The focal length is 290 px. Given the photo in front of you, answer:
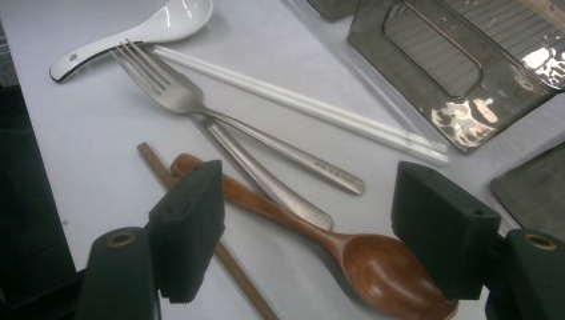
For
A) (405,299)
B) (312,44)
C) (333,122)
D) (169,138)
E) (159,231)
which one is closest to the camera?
(159,231)

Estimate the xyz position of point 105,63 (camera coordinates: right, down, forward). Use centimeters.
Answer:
(-13.8, -7.6, 22.6)

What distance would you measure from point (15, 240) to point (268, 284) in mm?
175

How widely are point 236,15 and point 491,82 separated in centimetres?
21.5

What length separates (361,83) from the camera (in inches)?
9.81

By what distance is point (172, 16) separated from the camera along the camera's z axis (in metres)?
0.246

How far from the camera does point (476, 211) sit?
0.228 ft

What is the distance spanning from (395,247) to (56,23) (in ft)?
1.018

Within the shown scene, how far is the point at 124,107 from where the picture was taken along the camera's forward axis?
0.685 feet

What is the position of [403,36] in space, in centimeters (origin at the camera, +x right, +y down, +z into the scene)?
(9.2, -9.4, 21.9)

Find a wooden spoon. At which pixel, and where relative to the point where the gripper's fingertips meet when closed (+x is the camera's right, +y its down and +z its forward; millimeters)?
(373, 267), offset (42, 53, 49)

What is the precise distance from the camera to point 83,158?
0.187m

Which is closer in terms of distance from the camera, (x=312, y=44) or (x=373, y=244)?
(x=373, y=244)

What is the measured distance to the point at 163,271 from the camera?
0.221 feet

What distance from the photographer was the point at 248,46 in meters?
0.254

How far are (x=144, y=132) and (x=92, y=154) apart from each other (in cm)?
3.5

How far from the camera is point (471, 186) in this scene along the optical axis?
213 mm
